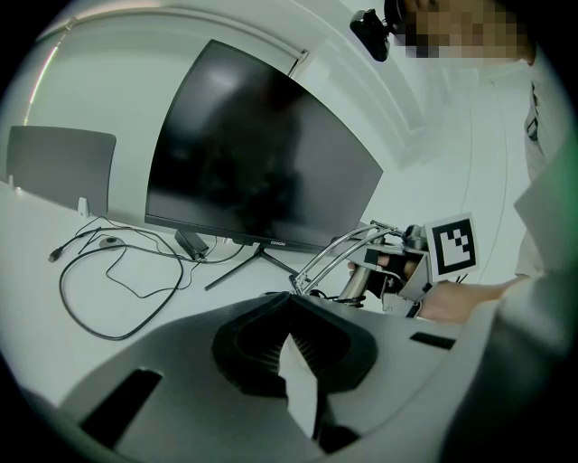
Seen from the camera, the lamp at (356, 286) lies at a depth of 18cm.
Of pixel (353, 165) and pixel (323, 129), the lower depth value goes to pixel (323, 129).
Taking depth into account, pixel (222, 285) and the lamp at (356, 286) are 27cm apart.
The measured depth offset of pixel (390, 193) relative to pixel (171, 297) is 71cm.
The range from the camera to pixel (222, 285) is 27cm.
